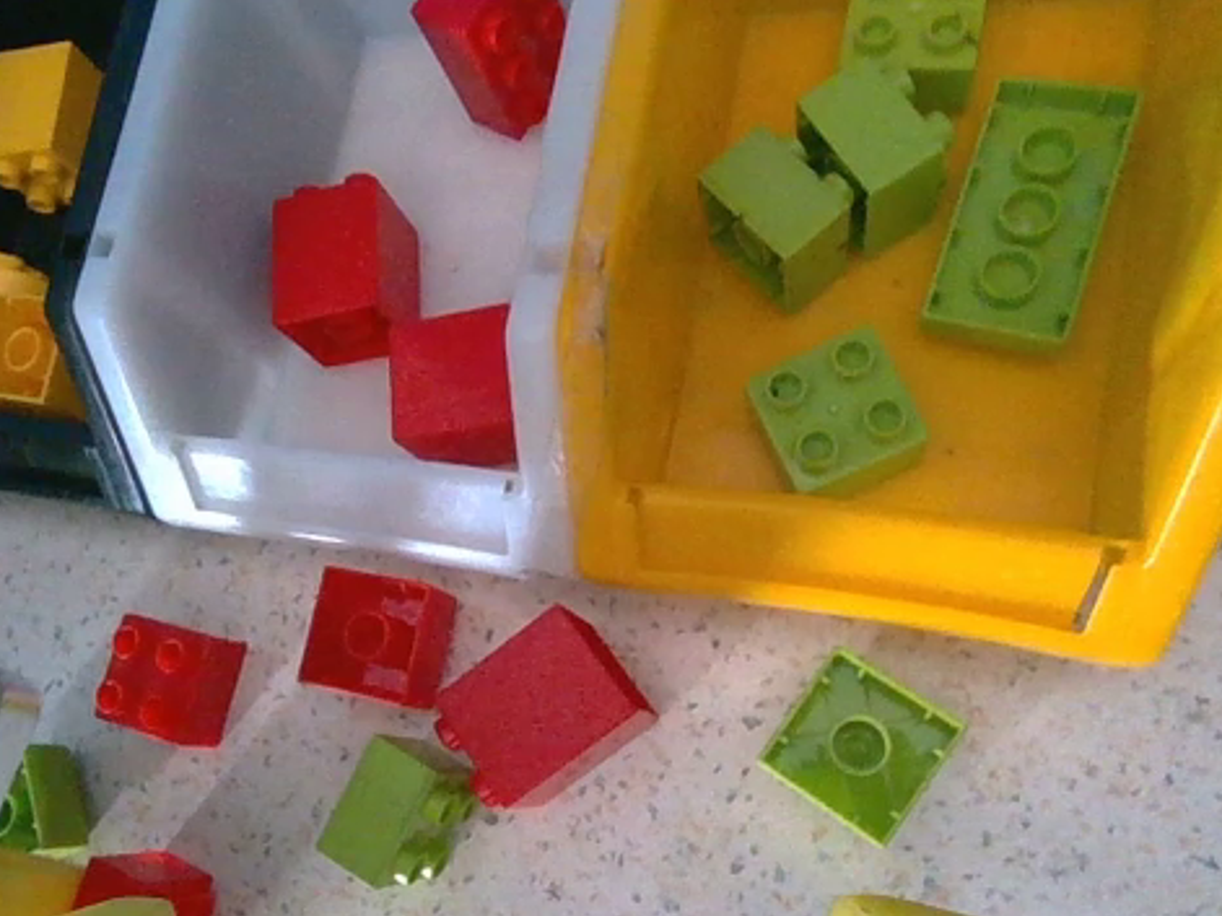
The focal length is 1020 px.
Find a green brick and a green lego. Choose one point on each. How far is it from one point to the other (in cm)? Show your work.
Green brick: at (1013, 271), depth ≈ 23.7 cm
Green lego: at (839, 419), depth ≈ 23.2 cm
Gap in the image plane ≈ 5.6 cm
Depth gap = 23.7 - 23.2 = 0.5 cm
Straight-line distance = √(gap in the image plane² + depth gap²) = √(5.6² + 0.5²) = 5.6 cm
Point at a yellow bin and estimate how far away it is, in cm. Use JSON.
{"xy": [1135, 452], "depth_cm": 20.1}
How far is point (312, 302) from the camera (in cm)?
27.2
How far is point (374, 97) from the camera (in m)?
0.319
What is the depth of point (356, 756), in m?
0.281
